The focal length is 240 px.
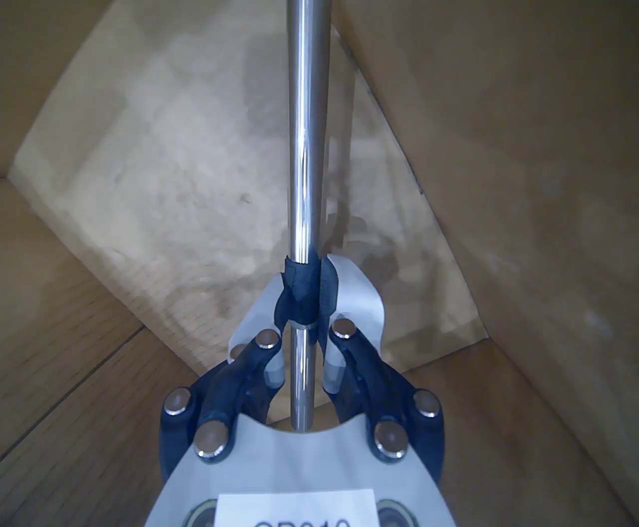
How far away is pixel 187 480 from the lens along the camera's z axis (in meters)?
0.058

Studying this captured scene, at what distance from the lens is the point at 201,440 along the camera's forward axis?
0.064 m

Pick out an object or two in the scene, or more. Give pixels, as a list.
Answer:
- bare box floor [175, 173]
- thin shiny metal rod [304, 148]

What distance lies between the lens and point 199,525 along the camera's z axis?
0.050 meters

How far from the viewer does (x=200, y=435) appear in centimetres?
6.5
